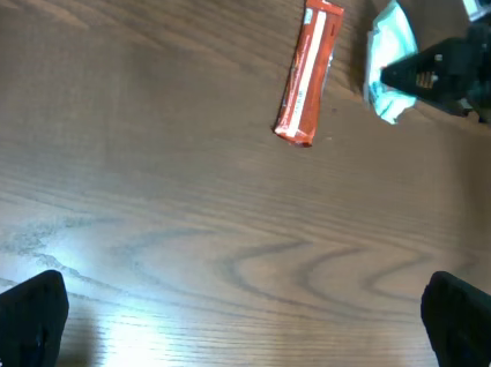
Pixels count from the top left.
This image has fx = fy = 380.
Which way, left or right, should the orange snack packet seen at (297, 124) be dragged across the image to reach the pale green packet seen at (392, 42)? Right.
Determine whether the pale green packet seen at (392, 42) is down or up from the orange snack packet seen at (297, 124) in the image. Up.
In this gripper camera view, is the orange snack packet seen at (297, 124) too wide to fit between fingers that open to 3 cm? Yes.
